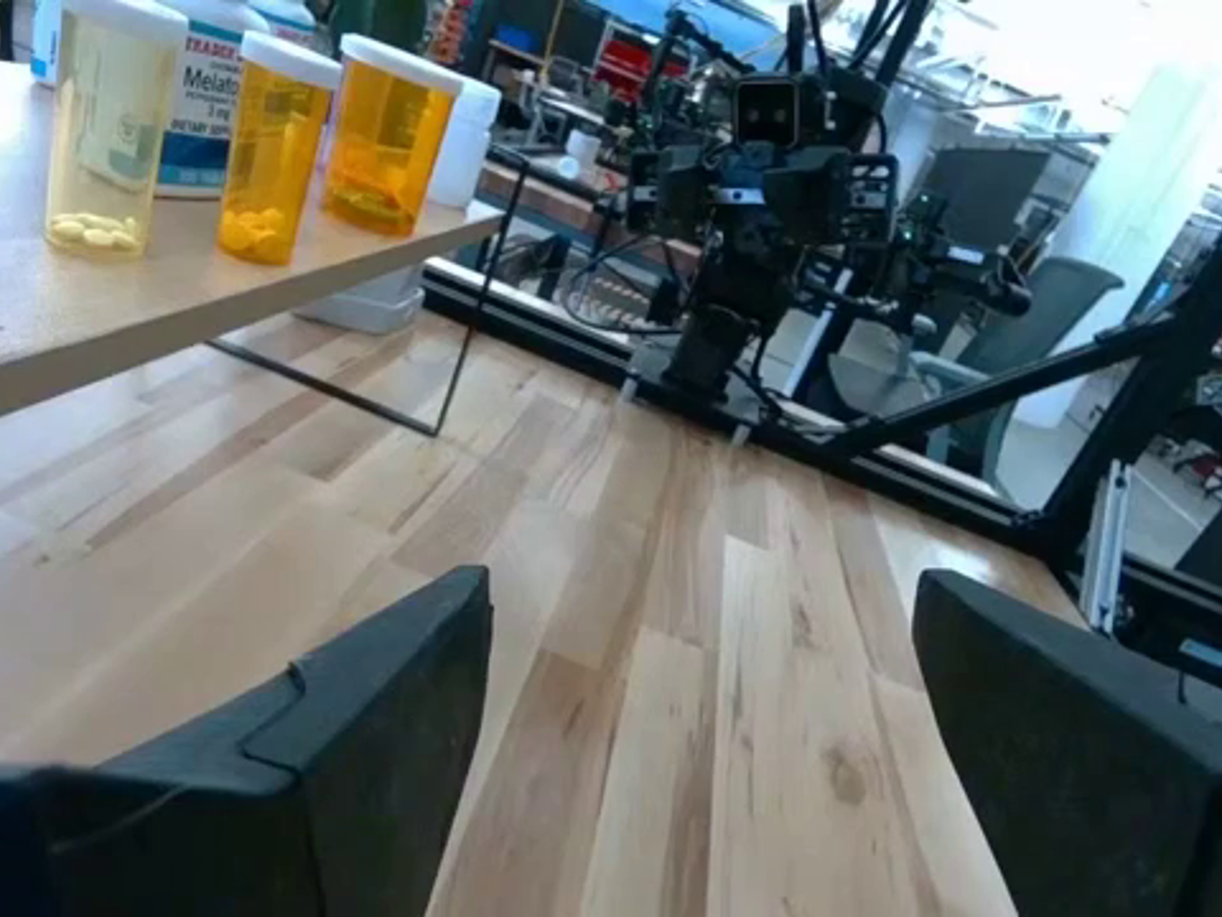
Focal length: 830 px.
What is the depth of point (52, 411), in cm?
39.7
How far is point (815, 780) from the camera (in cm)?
37.1
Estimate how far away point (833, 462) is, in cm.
75.9
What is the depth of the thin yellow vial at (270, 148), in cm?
21.7
